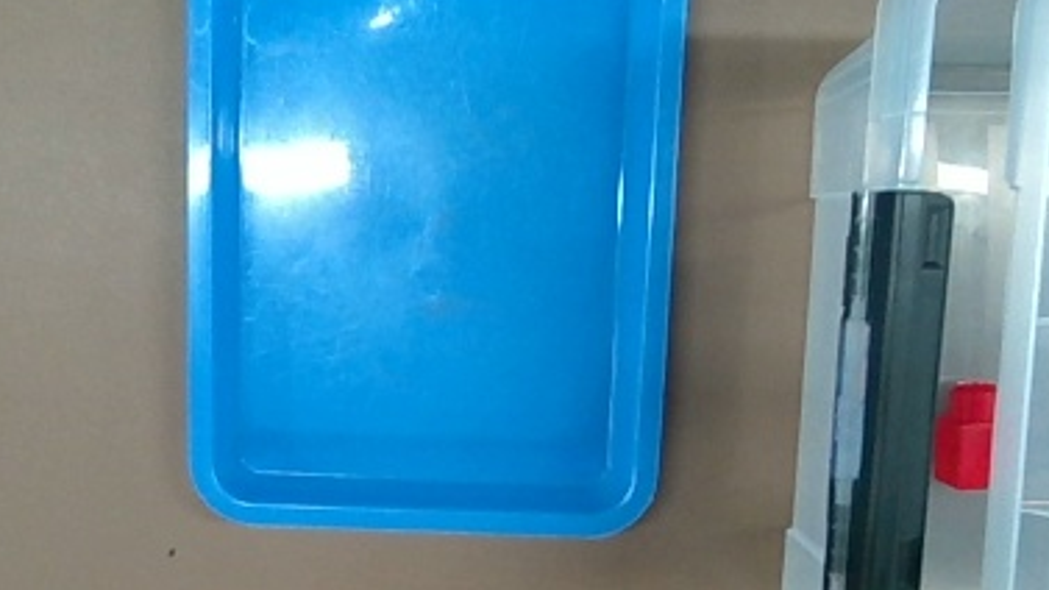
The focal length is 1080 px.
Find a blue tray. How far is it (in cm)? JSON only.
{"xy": [435, 98], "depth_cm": 60.2}
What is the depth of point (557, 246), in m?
0.613
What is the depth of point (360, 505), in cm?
62.4
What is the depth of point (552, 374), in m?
0.624
